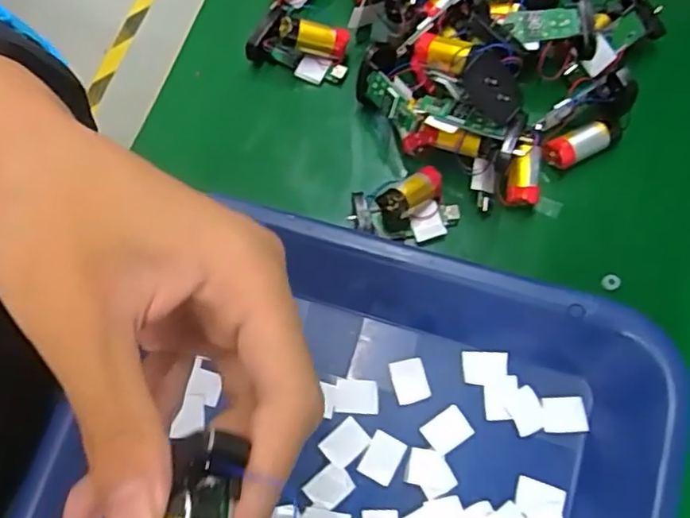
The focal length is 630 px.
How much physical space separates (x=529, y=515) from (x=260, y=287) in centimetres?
17.9

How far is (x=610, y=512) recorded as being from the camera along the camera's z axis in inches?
10.97

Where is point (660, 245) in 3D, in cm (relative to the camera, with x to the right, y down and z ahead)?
(15.8, -0.7, 31.6)

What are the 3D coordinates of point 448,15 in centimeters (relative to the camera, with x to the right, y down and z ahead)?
(5.3, -12.4, 32.2)

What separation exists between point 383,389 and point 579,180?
5.75 inches

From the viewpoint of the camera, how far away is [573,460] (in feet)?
0.921

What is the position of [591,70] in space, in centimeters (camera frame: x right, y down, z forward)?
(12.8, -9.8, 32.6)

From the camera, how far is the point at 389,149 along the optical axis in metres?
0.341

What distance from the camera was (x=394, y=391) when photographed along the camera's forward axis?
292 millimetres

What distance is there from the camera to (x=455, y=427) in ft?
0.937

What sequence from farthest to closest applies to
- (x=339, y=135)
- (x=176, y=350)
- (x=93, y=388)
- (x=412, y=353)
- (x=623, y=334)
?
(x=339, y=135) > (x=412, y=353) > (x=623, y=334) > (x=176, y=350) > (x=93, y=388)

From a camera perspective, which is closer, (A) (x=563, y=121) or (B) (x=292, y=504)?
(B) (x=292, y=504)

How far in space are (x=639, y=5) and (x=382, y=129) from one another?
5.62 inches

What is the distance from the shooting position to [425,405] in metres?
0.289

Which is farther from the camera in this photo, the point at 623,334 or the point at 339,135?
the point at 339,135

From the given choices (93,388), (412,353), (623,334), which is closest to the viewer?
(93,388)

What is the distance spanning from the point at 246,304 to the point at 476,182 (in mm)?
174

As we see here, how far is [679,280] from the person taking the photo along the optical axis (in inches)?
12.41

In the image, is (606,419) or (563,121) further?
(563,121)

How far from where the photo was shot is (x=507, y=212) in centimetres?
32.1

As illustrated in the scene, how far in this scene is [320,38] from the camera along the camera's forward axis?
33.2 cm

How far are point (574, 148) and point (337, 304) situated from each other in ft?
0.458

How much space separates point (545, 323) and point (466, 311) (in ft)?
0.114
